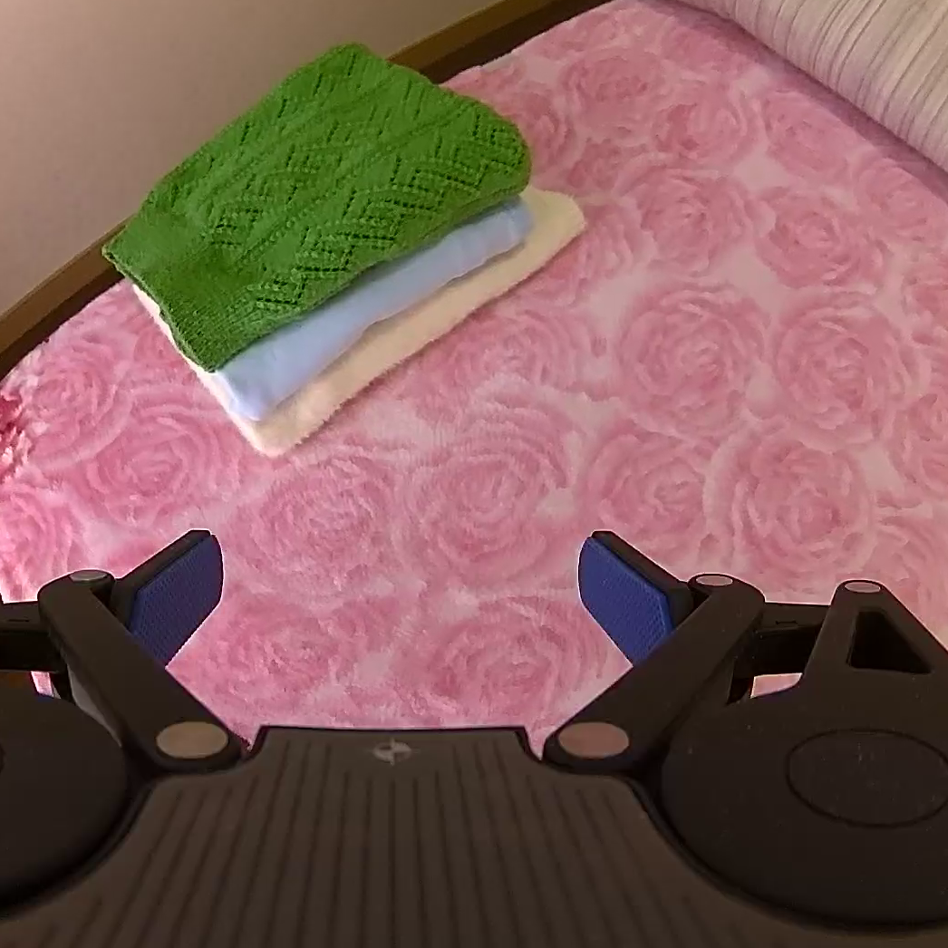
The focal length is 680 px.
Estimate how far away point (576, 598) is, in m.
0.427
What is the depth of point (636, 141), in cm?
60.8
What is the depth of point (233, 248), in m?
0.437
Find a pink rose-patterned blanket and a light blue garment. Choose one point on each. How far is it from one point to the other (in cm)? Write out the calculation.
Pink rose-patterned blanket: at (790, 369), depth: about 48.0 cm
Light blue garment: at (266, 373), depth: about 43.9 cm
Difference across the image: about 40.1 cm
Depth difference = 48.0 - 43.9 = 4.1 cm
Straight-line distance = sqrt(difference across the image^2 + depth difference^2) = sqrt(40.1^2 + 4.1^2) = 40.3 cm
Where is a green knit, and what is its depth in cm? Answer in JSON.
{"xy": [357, 160], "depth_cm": 44.3}
